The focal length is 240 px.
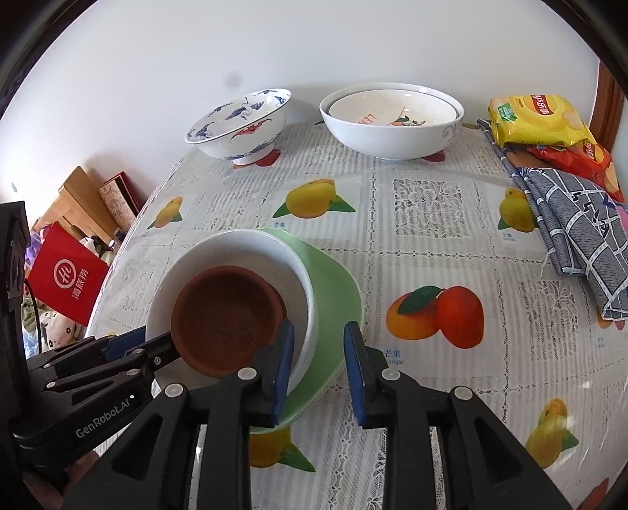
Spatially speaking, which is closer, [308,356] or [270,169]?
[308,356]

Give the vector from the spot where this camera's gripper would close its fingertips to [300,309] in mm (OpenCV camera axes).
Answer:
(-12, -12, 13)

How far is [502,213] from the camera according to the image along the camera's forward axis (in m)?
0.21

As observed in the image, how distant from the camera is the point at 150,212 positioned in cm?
35.2

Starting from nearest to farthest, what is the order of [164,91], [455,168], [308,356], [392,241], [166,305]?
[308,356] < [166,305] < [392,241] < [455,168] < [164,91]

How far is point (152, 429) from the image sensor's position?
0.05m

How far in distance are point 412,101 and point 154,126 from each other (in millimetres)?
574

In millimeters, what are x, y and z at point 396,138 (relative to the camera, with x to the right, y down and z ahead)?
(83, -138, 222)

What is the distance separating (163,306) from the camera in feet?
0.48

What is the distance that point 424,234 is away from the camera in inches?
8.53

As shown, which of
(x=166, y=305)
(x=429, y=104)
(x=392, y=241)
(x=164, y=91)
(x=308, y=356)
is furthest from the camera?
(x=164, y=91)

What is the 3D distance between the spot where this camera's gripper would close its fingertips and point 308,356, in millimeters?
17

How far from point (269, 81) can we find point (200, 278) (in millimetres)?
403

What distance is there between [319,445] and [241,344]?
0.10 metres

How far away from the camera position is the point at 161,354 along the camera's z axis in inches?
4.59

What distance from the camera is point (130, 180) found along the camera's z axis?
1.826 ft

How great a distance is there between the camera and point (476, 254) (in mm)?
193

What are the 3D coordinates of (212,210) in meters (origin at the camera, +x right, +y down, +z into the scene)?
(-0.147, -0.079, 0.304)

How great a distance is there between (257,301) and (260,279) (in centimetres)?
1.4

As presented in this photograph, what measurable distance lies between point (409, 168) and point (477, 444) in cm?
29.0

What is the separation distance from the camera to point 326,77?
329 millimetres

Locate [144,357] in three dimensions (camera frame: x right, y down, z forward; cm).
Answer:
(-9.6, 5.0, 10.1)

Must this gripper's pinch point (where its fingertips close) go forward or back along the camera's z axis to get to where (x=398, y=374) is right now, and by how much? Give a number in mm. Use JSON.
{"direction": "back", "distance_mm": 52}

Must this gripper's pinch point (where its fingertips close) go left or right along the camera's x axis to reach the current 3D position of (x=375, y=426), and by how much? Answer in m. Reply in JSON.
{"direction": "right", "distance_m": 0.018}

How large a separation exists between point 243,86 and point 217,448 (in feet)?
1.68

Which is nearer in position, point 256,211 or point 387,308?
point 387,308
